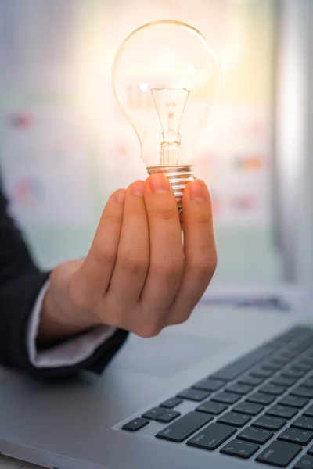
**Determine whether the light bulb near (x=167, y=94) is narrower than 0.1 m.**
yes

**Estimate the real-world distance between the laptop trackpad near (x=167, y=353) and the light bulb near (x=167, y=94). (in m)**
0.209

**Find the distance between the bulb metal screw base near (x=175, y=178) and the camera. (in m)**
0.440

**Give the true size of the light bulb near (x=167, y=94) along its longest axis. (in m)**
0.103

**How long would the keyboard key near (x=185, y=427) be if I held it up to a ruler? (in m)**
0.030

